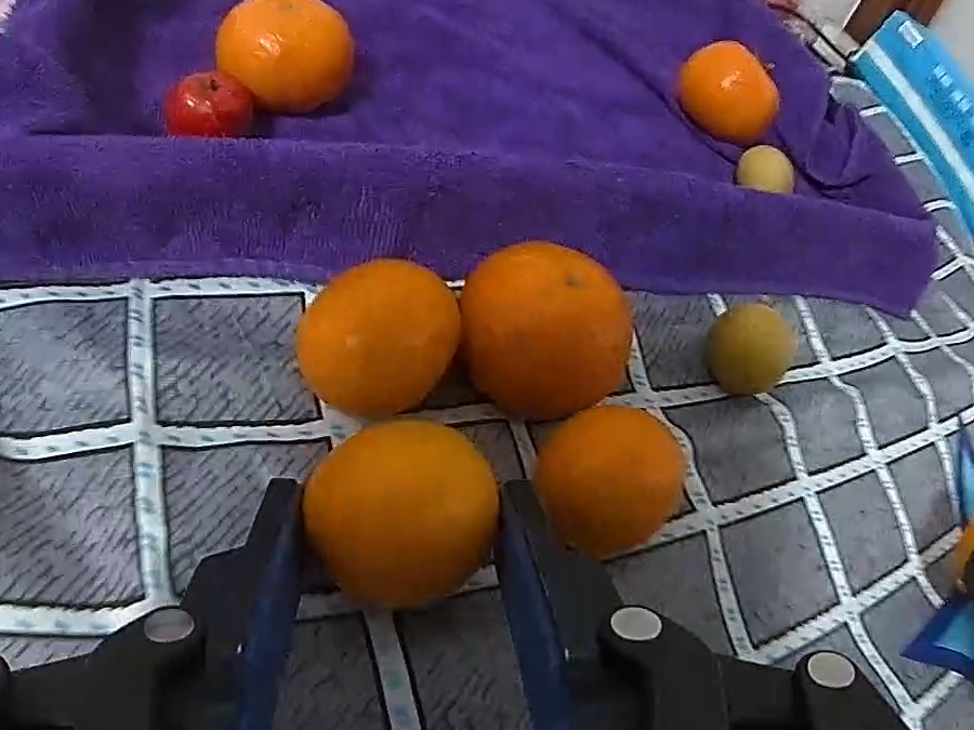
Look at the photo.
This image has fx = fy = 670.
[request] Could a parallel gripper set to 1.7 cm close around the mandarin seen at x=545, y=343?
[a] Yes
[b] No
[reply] b
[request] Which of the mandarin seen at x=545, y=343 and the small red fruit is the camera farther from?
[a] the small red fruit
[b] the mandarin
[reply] a
